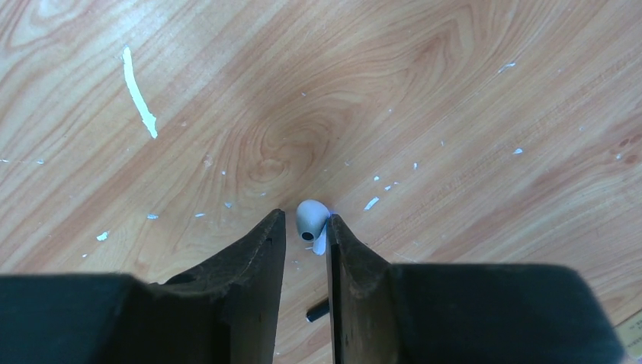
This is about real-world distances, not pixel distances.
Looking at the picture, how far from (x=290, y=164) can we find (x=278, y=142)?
1.1cm

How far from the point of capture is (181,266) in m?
0.162

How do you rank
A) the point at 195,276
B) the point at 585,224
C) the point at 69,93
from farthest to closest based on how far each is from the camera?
1. the point at 585,224
2. the point at 69,93
3. the point at 195,276

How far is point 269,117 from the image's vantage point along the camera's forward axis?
5.16 inches

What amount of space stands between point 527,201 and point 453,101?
0.230ft

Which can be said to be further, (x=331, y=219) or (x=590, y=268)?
(x=590, y=268)

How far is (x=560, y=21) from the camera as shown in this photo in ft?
0.406

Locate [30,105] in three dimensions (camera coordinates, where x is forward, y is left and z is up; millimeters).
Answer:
(120, 109, 29)

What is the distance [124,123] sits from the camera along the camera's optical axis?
0.127 meters

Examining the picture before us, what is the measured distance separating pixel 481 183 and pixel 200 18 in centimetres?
13.8

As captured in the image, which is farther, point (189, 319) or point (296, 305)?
point (296, 305)

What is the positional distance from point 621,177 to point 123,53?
0.746ft

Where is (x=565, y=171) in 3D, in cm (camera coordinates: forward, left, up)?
(15.6, -11.7, 0.5)

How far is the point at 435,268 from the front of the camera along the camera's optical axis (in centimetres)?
3.4

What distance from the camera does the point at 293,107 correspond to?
5.12 inches

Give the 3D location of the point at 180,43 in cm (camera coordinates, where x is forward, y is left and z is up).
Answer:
(11.6, 5.0, 4.9)

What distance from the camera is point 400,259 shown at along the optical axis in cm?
17.2

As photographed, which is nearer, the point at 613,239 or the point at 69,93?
the point at 69,93

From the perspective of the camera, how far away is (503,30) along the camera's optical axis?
124 millimetres

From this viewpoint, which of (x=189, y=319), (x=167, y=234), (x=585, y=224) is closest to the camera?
(x=189, y=319)

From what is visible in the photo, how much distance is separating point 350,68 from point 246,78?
4.0cm

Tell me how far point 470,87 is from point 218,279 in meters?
0.119

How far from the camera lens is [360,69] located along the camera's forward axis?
12.6 centimetres
